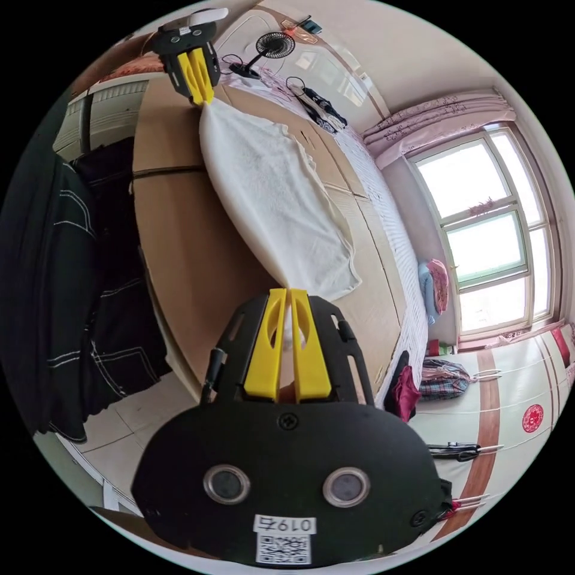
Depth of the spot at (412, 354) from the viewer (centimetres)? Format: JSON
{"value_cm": 123.0}
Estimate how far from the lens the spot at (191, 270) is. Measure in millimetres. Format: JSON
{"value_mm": 263}
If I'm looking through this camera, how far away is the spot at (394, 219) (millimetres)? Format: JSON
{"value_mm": 1825}
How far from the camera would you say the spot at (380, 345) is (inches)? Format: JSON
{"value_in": 27.6}
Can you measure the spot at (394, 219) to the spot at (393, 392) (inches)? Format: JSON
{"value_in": 79.8}
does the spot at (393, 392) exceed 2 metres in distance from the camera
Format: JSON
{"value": false}
